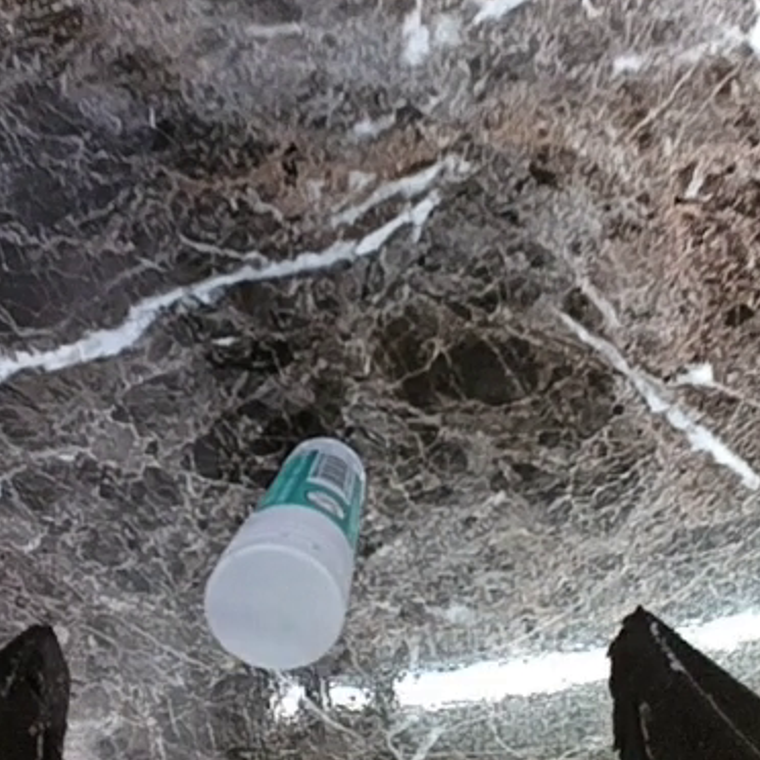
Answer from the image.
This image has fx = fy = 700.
[request] State the gripper-frame displacement from the fingertips to the small white cylinder at (282, 579). Give it in cm.
[reply] Should be 0.9 centimetres to the left, 0.3 centimetres up and 1.5 centimetres forward.
